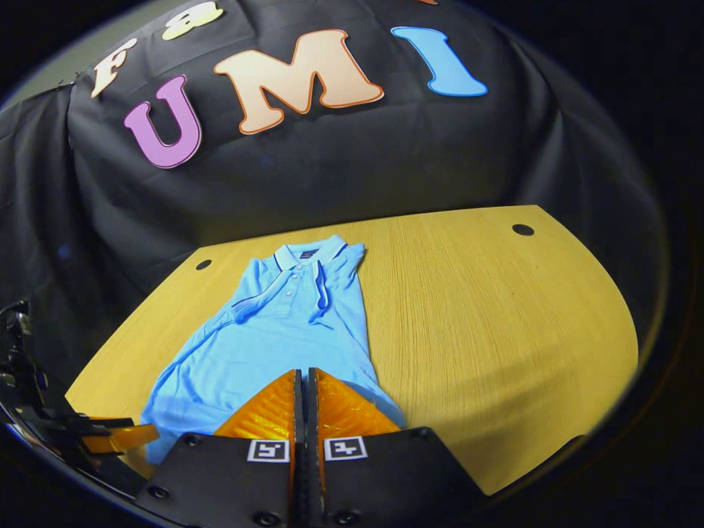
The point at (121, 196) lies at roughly 20.2 in from the camera.
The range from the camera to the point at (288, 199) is 23.6 in.
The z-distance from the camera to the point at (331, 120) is 18.5 in.
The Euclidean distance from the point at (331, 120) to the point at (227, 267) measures 19.2 in.
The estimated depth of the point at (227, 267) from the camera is 21.6 in.
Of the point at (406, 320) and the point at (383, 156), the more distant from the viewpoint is the point at (383, 156).
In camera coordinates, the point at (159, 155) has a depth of 17.9 in.
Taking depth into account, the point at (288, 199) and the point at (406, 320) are 18.3 in apart.
